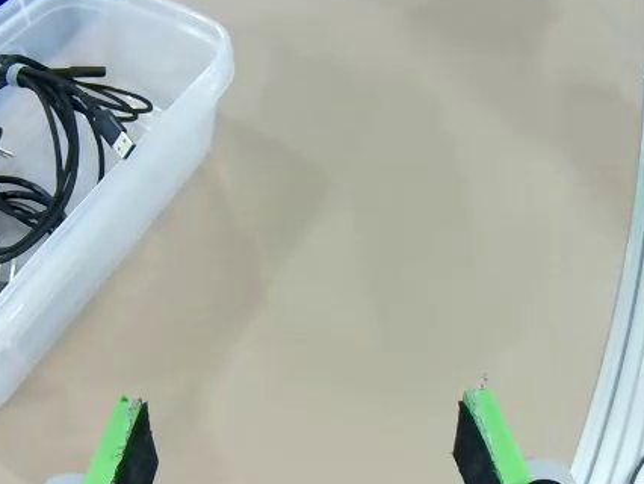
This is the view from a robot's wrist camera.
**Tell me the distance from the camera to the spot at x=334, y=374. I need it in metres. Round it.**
0.39 meters.

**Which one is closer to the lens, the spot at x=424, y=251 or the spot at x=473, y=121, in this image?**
The spot at x=424, y=251.

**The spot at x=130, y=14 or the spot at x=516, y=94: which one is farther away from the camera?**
The spot at x=516, y=94.

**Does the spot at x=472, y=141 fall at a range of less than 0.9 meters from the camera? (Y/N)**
Y.

